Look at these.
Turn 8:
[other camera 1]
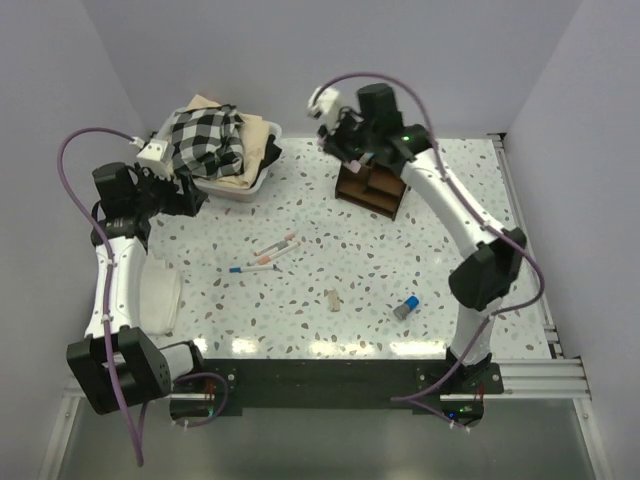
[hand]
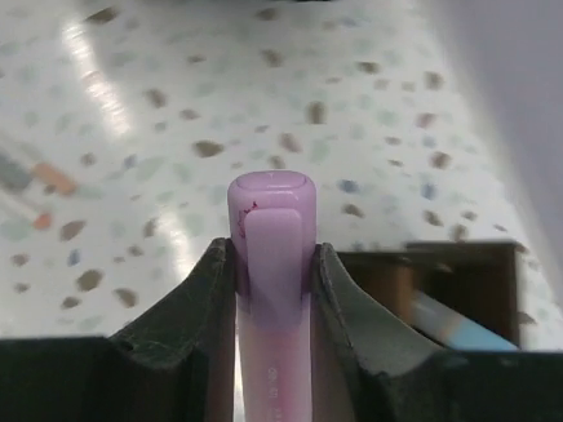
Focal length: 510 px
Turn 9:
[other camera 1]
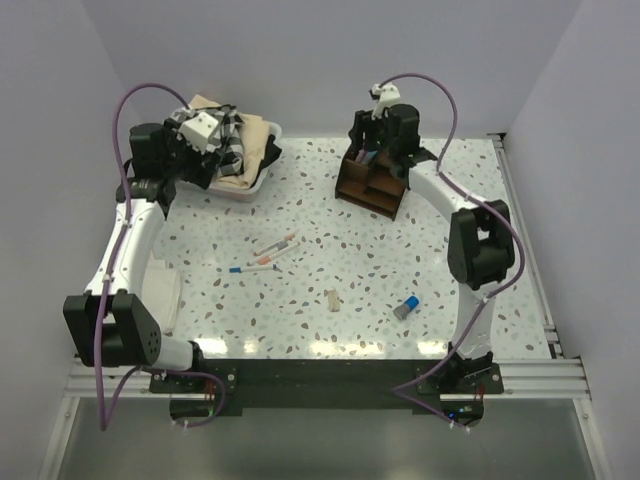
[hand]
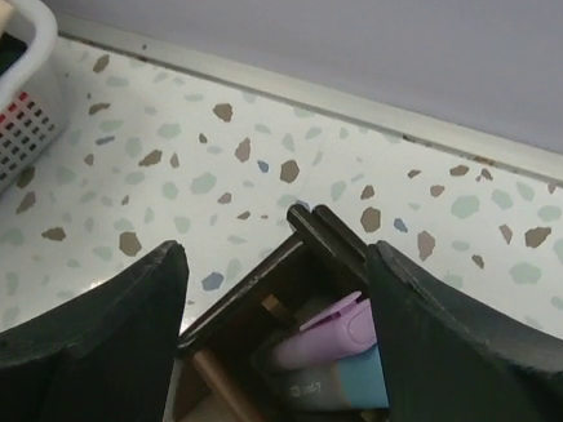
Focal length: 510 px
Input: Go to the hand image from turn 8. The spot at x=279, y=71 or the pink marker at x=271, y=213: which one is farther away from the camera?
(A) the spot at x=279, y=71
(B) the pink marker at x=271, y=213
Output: (A)
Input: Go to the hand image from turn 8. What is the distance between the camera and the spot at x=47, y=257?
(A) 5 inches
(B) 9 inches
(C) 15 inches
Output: (C)
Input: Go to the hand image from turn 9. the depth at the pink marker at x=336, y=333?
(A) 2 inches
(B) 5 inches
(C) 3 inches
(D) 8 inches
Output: (D)
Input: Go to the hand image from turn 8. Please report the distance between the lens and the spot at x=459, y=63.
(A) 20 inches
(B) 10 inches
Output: (A)
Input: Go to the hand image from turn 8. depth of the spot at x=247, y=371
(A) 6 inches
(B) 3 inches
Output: (A)
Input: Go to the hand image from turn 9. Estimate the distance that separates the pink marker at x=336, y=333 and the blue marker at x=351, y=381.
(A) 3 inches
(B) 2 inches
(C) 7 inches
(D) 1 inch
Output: (D)
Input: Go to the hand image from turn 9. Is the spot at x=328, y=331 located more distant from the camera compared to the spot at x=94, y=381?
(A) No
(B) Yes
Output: (B)
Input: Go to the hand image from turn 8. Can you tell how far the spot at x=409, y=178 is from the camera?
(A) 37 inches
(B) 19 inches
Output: (B)
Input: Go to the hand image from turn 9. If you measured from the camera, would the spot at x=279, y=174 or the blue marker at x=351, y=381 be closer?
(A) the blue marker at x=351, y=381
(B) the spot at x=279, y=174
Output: (A)
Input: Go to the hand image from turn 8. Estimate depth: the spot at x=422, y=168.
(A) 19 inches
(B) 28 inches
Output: (A)
